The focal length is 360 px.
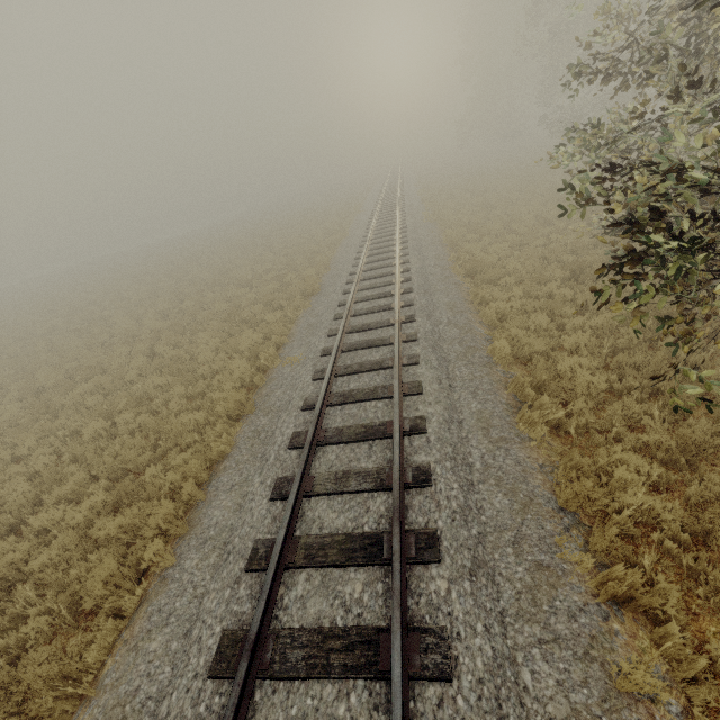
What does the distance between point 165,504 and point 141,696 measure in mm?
2369

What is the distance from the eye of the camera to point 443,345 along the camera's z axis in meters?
8.57

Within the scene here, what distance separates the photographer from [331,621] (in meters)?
3.94

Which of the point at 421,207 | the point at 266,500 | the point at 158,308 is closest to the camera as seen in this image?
the point at 266,500

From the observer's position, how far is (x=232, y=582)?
4602 mm

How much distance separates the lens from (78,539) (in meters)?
6.21

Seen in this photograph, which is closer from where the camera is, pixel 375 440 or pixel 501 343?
pixel 375 440

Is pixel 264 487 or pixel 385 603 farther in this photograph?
pixel 264 487

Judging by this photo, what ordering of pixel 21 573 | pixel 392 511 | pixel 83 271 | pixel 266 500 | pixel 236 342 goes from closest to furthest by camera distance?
pixel 392 511, pixel 266 500, pixel 21 573, pixel 236 342, pixel 83 271

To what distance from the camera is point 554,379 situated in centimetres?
681

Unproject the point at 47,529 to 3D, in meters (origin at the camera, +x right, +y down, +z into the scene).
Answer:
(-5.96, 3.23, 6.87)

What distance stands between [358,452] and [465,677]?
10.5 feet

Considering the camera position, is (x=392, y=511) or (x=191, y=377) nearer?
(x=392, y=511)

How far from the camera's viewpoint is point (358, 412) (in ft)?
22.8

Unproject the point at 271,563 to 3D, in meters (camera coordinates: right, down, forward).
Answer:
(-1.09, 2.50, 4.44)

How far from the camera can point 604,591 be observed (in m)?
3.63

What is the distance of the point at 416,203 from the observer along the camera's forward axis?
26.9 meters

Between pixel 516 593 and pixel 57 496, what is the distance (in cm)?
883

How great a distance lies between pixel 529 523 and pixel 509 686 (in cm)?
172

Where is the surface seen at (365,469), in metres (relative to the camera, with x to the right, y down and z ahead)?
(0.08, 1.71, 5.60)

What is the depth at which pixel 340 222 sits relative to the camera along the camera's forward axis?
28.3 meters

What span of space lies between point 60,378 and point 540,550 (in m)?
15.4

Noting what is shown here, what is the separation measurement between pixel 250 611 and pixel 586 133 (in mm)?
10485
